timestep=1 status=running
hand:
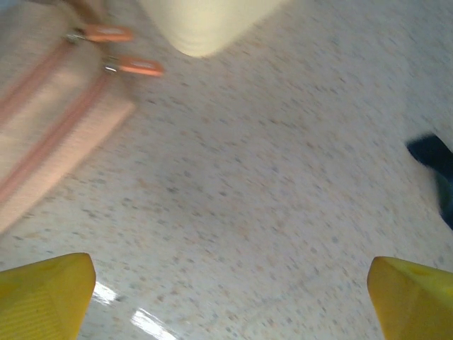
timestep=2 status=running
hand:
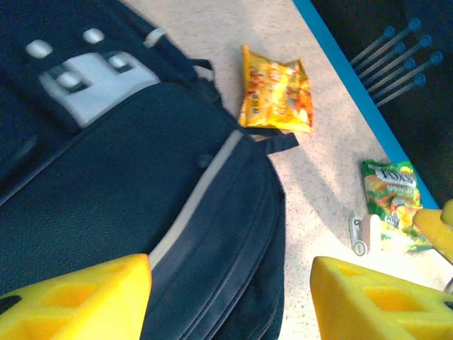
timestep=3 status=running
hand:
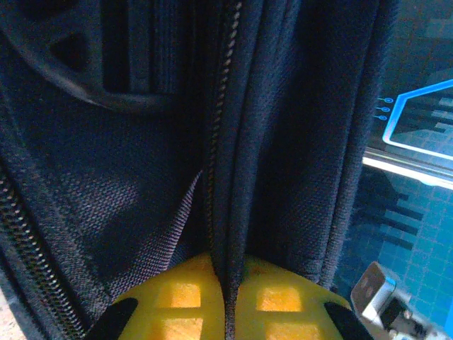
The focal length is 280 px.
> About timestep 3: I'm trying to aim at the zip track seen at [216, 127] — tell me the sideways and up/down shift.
Roughly 0.1 inches left and 2.0 inches up.
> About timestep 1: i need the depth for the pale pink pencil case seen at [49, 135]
5.8 inches or so.
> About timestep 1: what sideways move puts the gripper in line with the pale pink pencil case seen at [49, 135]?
Roughly 3.9 inches left.
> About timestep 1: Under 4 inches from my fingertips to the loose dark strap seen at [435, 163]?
No
